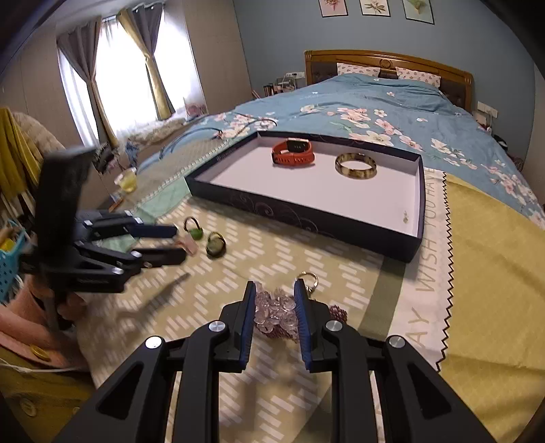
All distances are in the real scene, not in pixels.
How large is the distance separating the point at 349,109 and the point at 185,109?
2363 millimetres

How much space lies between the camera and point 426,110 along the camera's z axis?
0.941 meters

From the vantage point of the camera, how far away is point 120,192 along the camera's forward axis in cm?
37.4

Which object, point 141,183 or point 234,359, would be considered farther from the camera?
point 141,183

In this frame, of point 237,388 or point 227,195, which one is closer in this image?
point 237,388

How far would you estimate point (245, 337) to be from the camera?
0.072m

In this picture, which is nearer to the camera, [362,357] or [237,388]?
[362,357]

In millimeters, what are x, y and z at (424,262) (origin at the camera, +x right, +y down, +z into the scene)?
(139, 25, 156)

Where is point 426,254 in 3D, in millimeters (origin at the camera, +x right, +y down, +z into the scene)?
(147, 17, 161)

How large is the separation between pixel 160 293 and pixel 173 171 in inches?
11.35

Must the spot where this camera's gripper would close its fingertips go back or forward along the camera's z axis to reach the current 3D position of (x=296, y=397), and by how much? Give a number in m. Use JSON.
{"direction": "back", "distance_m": 0.025}

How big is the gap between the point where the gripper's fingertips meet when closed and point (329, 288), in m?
0.053

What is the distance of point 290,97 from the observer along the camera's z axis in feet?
3.715

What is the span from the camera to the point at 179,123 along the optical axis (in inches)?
75.68

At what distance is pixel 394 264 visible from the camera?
162 mm

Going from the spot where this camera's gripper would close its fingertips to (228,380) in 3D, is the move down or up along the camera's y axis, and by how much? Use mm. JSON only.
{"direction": "down", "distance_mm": 63}

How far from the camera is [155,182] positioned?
363 mm

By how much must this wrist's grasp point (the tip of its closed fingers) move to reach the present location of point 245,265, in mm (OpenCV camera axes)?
(-27, -9, 60)

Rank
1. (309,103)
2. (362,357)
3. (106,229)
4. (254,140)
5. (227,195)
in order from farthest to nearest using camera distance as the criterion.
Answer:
(309,103) → (254,140) → (227,195) → (106,229) → (362,357)

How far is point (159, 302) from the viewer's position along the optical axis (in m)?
0.171

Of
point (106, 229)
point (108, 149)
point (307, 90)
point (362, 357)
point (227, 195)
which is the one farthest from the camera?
point (108, 149)

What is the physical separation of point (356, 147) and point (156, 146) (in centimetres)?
215.1

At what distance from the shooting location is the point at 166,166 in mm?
409

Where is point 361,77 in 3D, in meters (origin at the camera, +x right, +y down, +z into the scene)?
(0.787, -1.419, 1.350)

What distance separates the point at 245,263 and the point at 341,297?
0.091 metres

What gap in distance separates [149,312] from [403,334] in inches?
8.52

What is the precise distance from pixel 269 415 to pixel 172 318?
0.113 metres
